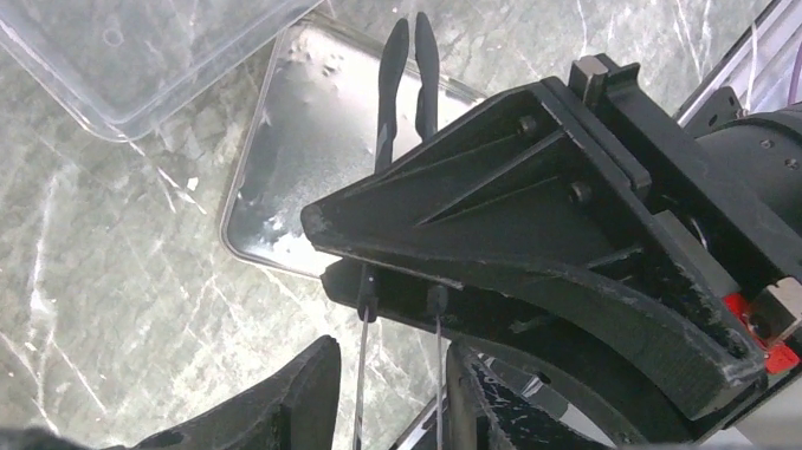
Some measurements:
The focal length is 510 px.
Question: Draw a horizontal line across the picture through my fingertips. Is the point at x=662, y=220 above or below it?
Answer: above

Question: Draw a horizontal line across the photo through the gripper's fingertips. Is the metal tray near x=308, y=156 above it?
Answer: yes

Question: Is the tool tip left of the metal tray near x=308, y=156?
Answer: no

